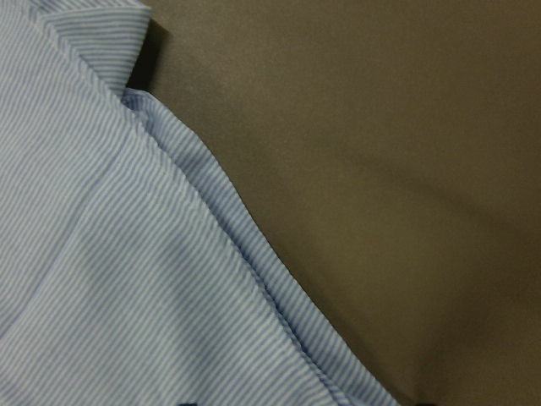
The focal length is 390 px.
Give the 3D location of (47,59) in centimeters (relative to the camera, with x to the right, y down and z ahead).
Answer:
(-10.4, -6.6, 18.1)

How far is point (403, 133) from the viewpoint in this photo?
0.508ft

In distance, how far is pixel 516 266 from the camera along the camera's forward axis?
0.466ft

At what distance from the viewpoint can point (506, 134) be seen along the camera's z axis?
148 mm

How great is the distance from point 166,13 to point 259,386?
167mm

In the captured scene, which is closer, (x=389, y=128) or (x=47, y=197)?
(x=389, y=128)

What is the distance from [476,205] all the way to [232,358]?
10.9 centimetres

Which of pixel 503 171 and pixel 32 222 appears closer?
pixel 503 171

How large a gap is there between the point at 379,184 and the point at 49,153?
14.8cm

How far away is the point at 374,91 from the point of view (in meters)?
0.159

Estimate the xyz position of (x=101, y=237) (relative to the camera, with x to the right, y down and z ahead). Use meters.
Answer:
(-0.073, 0.015, 0.166)

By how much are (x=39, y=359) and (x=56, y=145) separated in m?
0.094

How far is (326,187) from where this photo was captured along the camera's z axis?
158 millimetres

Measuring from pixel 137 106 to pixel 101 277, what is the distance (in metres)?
0.077

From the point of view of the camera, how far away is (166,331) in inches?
6.14

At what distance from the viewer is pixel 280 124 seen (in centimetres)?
16.5

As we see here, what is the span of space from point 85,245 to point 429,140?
14.9 centimetres

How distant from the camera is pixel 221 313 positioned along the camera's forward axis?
0.154 meters

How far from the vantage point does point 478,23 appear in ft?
0.506

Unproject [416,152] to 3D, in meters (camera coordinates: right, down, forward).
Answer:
(0.057, -0.019, 0.153)
